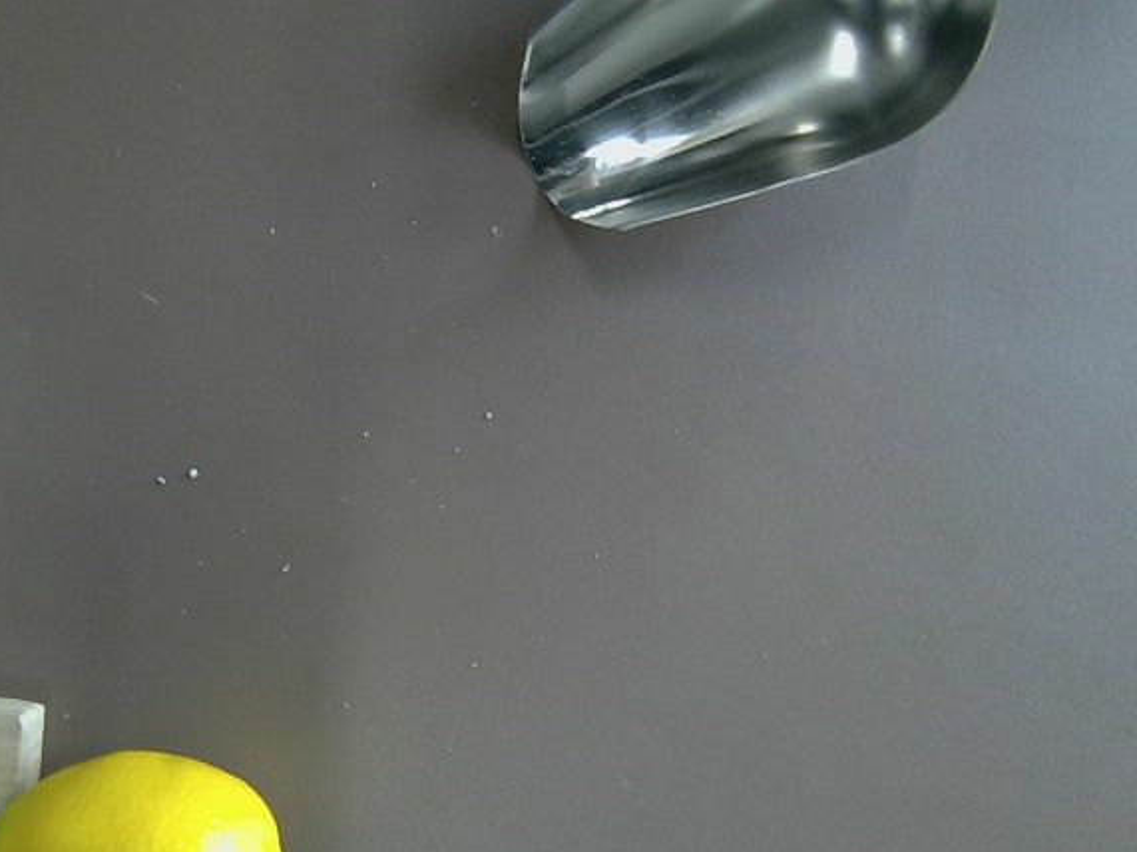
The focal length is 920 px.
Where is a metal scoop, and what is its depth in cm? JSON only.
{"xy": [739, 88], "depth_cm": 30.2}
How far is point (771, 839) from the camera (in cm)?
33.8
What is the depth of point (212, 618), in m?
0.324
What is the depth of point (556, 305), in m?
0.324
